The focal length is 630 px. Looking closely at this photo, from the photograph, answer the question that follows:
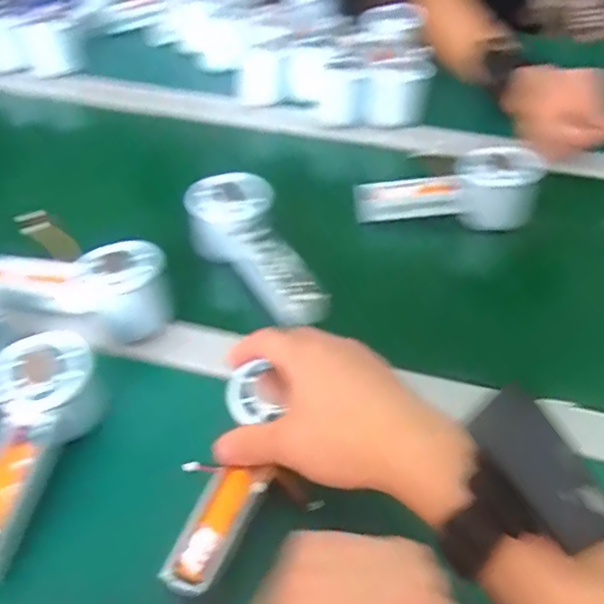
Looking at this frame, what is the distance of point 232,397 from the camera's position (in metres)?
0.397

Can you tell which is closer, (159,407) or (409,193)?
(159,407)

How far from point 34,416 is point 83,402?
1.65 inches

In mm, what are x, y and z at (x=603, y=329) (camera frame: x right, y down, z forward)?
(350, 32, 731)

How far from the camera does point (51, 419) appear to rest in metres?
0.406

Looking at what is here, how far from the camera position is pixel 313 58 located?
72.6cm

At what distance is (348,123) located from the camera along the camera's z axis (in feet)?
2.443

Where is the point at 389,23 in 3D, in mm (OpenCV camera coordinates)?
(113, -357, 808)

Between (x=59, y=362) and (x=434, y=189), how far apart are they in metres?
0.365

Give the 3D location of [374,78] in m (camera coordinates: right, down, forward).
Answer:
(0.081, -0.250, 0.707)

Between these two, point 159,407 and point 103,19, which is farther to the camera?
point 103,19

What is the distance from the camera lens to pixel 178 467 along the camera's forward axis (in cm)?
46.9

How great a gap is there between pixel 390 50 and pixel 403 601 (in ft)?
2.287

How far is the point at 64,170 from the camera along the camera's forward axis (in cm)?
97.5

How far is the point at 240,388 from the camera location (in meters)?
0.403

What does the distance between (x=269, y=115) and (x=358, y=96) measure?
120mm

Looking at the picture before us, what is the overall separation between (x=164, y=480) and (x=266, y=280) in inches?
8.42

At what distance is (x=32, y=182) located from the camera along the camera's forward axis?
1015 millimetres

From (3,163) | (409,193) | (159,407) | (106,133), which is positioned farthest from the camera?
(3,163)

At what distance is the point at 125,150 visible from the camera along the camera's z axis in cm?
85.9

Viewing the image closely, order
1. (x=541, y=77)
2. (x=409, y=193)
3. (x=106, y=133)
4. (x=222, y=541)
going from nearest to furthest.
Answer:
(x=222, y=541), (x=409, y=193), (x=541, y=77), (x=106, y=133)

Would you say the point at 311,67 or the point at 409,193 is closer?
the point at 409,193
